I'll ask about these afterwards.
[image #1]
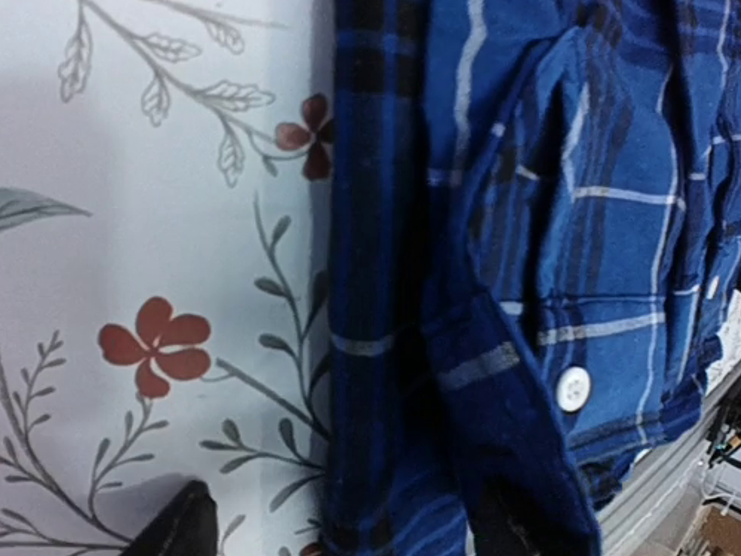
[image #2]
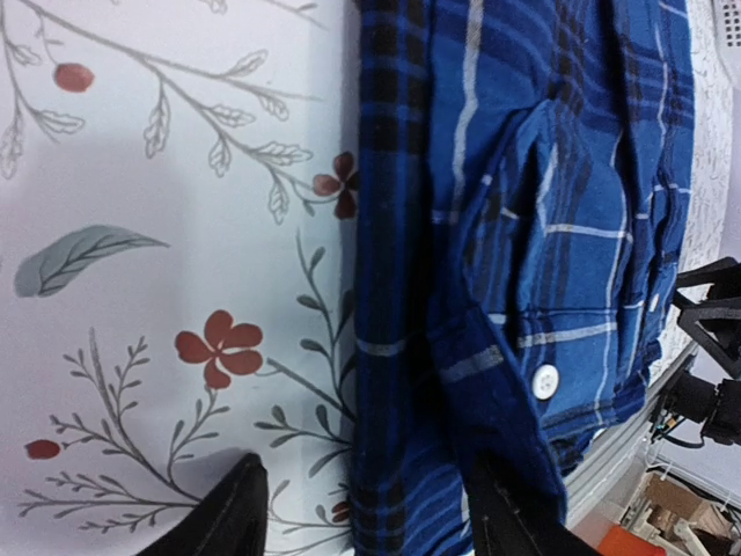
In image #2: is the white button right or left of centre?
Right
